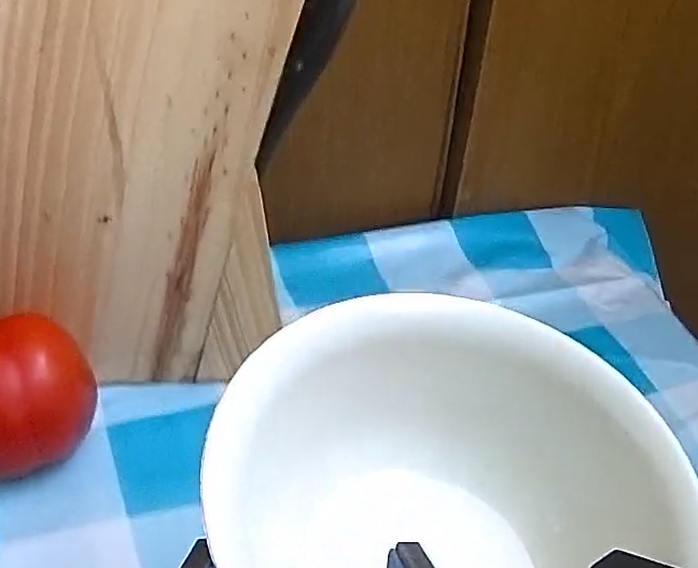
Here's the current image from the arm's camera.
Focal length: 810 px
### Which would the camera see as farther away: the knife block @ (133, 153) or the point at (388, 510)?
the knife block @ (133, 153)

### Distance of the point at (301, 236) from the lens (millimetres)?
471 millimetres

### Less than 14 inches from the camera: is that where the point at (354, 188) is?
nope

